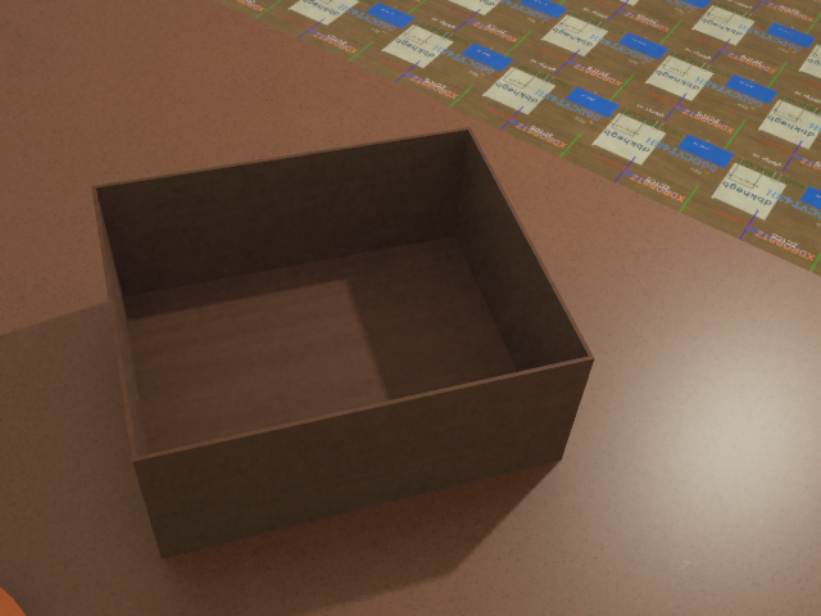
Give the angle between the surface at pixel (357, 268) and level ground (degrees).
0°
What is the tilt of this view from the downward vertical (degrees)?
41°
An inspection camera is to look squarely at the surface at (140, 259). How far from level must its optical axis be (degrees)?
0°
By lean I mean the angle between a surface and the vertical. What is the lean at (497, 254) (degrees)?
0°
